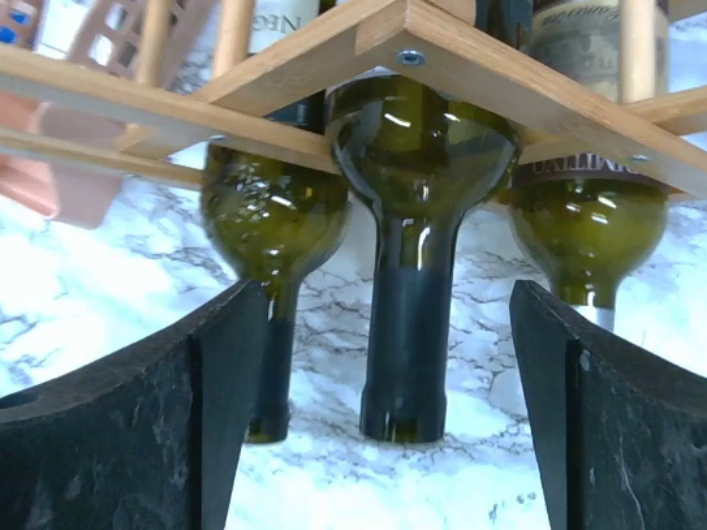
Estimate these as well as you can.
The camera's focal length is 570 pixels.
**Question:** To find the dark bottle seen at <587, 207> in a copy of this photo rotated 180 degrees, should you look on the left or right?
**Answer:** Left

**Question:** If the arm picks up the wine bottle seen at <423, 149> and sets it down on the dark bottle seen at <587, 207>, is its sideways motion in the image rightward?
**Answer:** Yes

